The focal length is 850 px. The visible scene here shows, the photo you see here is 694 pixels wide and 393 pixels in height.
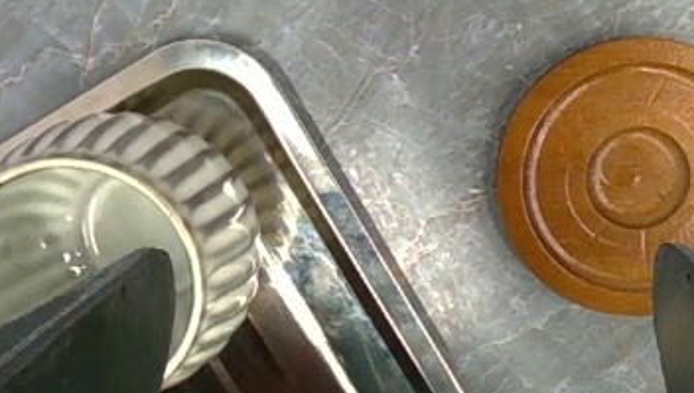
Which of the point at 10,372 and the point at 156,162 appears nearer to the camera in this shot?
the point at 10,372

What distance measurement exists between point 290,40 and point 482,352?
0.149m

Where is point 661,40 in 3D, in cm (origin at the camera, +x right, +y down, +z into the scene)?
(11.9, -5.9, 31.0)

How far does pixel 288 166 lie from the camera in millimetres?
344

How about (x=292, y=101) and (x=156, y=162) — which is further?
(x=292, y=101)

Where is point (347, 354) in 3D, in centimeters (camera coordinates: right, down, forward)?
(0.1, 6.6, 36.1)

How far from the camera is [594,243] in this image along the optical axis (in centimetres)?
33.1

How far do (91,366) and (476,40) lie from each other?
24.3cm

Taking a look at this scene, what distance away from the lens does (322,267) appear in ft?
1.163

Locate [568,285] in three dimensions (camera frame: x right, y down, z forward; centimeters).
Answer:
(8.8, 3.5, 33.3)

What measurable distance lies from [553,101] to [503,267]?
0.072 m

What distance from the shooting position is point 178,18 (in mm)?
339

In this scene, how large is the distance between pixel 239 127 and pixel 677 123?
0.171 meters

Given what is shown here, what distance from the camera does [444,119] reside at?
0.336 m

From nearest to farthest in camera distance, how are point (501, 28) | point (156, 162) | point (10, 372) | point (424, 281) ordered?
point (10, 372) → point (156, 162) → point (501, 28) → point (424, 281)

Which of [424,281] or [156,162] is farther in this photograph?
[424,281]

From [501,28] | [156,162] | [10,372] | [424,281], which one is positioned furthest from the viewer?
[424,281]

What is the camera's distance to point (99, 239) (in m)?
0.357

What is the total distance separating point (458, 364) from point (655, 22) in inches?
6.29

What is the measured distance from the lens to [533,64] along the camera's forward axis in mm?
327

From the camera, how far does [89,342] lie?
11.5 centimetres

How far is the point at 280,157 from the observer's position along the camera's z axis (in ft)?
1.123

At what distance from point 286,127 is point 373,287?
72mm
